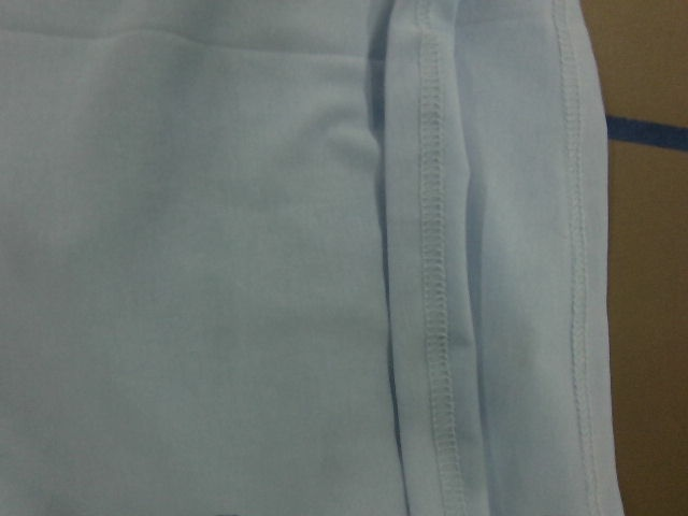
From the lens, the spot at pixel column 530, row 354 is about 17.9 cm away.
From where the picture was taken, the spot at pixel column 284, row 411 is about 16.5 cm away.
Of the spot at pixel column 640, row 395 and the spot at pixel column 1, row 391, the one in front from the camera's view is the spot at pixel column 1, row 391.
